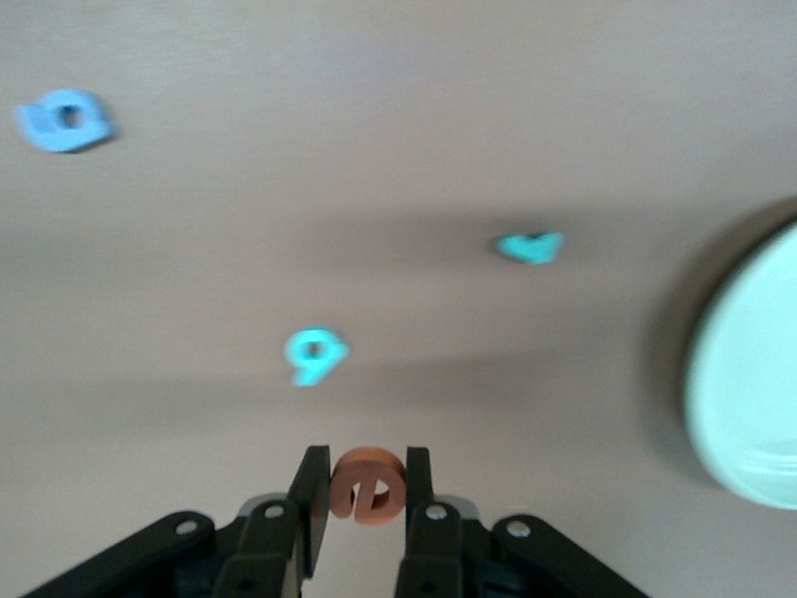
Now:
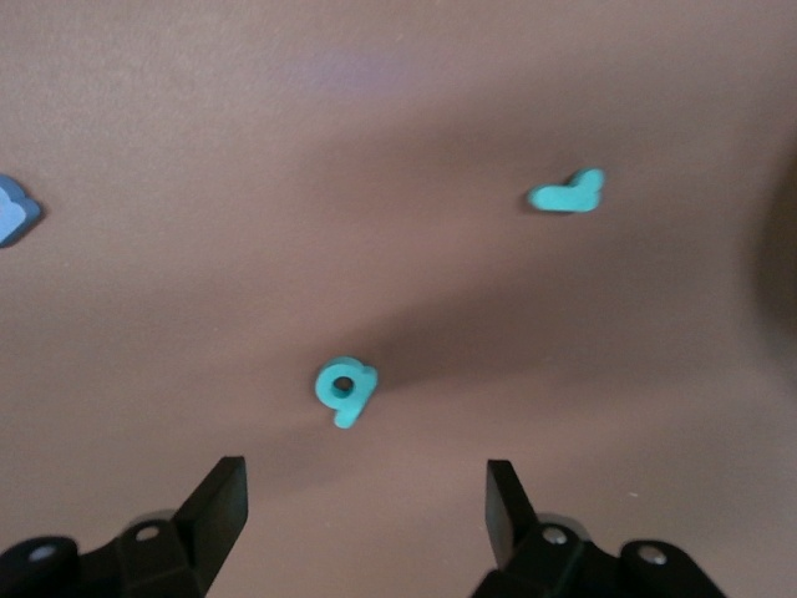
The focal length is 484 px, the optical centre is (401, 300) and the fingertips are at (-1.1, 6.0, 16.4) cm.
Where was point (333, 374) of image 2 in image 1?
[308, 338]
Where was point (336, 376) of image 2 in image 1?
[310, 340]
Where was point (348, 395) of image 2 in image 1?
[315, 359]
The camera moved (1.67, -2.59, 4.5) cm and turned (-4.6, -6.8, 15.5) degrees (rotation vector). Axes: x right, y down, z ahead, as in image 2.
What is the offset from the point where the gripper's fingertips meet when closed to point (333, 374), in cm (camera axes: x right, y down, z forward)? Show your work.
Match in image 1: (308, 338)
Lens distortion: small
With the camera's turn undone = (308, 338) rotated by (4.6, 6.8, -15.5) degrees = (374, 315)
Disparity in y = 315 − 374 = -59 px
Pixels from centre = 315 − 300 = 15 px
Depth = (focal length × move down − pixels from centre × move ahead) / disparity = (484 × (-2.59) − 15 × 4.5) / (-59) = (-1253.56 − 67.5) / (-59) = -1321.06 / (-59) = 22.4 cm
Right of the camera = (x − centre x) × depth / focal length = (333 − 401) × 22.4 / 484 = -3.1 cm
Down from the camera = (y − centre y) × depth / focal length = (374 − 300) × 22.4 / 484 = 3.4 cm
From the fingertips = (right, down, depth) − fingertips = (-3.1, 3.4, 22.4) − (-1.1, 6.0, 16.4) = (-2.0, -2.6, 6.0) cm
Would the fingertips close on that exact spot? no
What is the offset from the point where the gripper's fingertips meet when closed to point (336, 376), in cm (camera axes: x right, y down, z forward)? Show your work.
Match in image 1: (310, 340)
Lens distortion: small
With the camera's turn undone = (310, 340) rotated by (4.6, 6.8, -15.5) degrees = (377, 316)
Disparity in y = 316 − 376 = -60 px
Pixels from centre = 316 − 300 = 16 px
Depth = (focal length × move down − pixels from centre × move ahead) / disparity = (484 × (-2.59) − 16 × 4.5) / (-60) = (-1253.56 − 72) / (-60) = -1325.56 / (-60) = 22.1 cm
Right of the camera = (x − centre x) × depth / focal length = (336 − 401) × 22.1 / 484 = -3.0 cm
Down from the camera = (y − centre y) × depth / focal length = (376 − 300) × 22.1 / 484 = 3.5 cm
From the fingertips = (right, down, depth) − fingertips = (-3.0, 3.5, 22.1) − (-1.1, 6.0, 16.4) = (-1.9, -2.5, 5.7) cm
Would the fingertips close on that exact spot? no
